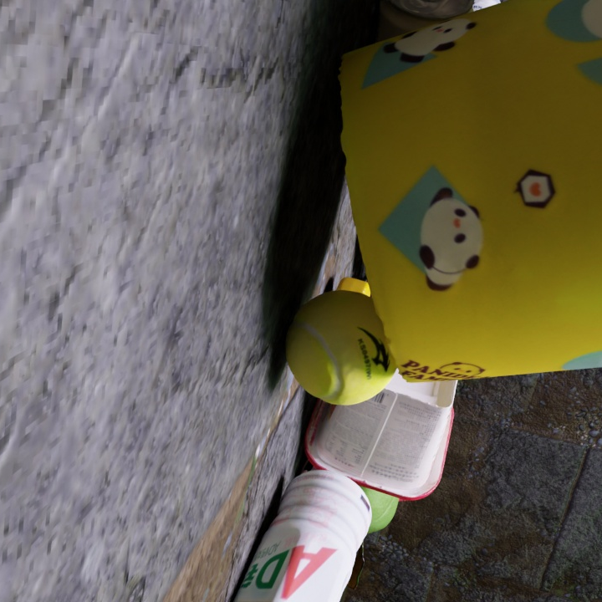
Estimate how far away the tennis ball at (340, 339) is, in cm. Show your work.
Edge pixels: (338, 288), (338, 405)
Real size: about 6.7 cm
Size in pixels = 405 - 288 = 117 px
Focal length: about 770 px
Distance from the camera = focal length * real size / size in pixels = 770 * 6.7 / 117 = 44.1 cm
